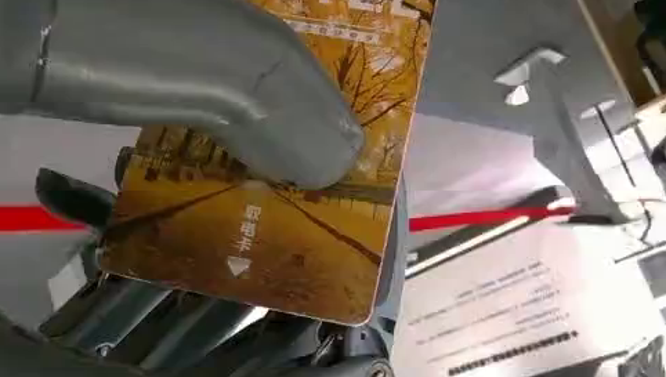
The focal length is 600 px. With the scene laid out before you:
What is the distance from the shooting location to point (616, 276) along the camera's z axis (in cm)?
691.6

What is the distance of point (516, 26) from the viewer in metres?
2.89

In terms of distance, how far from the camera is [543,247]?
7.39 metres

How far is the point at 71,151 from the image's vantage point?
253.5 centimetres

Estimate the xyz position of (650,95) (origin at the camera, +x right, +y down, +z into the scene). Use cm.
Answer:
(113.2, -32.8, 214.5)

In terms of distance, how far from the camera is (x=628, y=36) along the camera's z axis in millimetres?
2258

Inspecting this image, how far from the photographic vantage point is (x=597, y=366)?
690.1 cm

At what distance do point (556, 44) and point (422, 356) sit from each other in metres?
5.84

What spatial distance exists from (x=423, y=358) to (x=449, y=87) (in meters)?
5.74

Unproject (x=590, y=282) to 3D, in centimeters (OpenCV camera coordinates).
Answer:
(309.1, 113.1, 704.9)

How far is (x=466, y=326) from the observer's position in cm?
784.2

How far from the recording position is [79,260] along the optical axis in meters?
3.71

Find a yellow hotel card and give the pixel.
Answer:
(306, 243)
